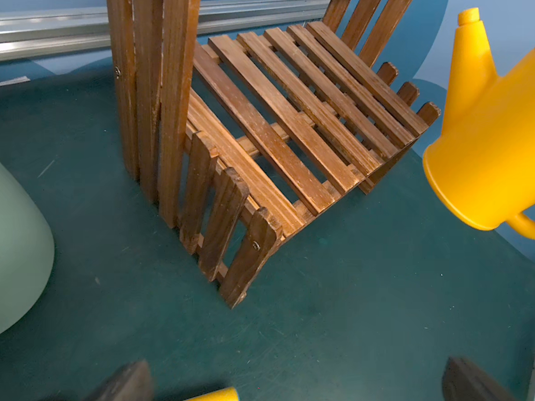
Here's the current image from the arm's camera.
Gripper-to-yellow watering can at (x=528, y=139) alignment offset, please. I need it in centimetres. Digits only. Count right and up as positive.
[16.8, 1.1]

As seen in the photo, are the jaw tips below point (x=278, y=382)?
no

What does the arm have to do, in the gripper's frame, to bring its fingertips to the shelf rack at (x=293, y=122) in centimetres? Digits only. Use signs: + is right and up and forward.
[-0.6, 0.5, 20.9]

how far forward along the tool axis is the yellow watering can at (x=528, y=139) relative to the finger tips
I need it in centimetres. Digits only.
14.9

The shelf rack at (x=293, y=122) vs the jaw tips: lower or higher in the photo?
higher

